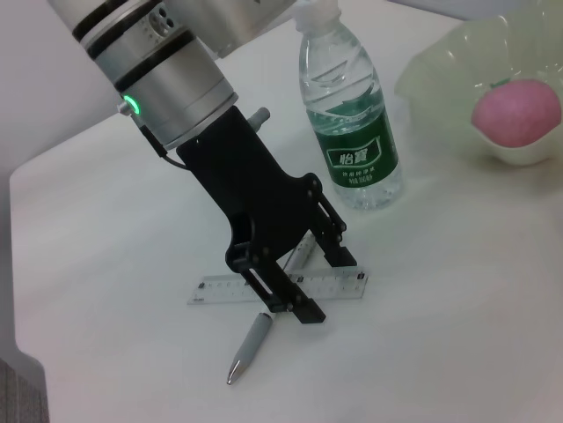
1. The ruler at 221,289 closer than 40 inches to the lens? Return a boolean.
true
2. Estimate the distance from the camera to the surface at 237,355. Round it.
I'd say 15 inches.
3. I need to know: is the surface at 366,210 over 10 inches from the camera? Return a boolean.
true
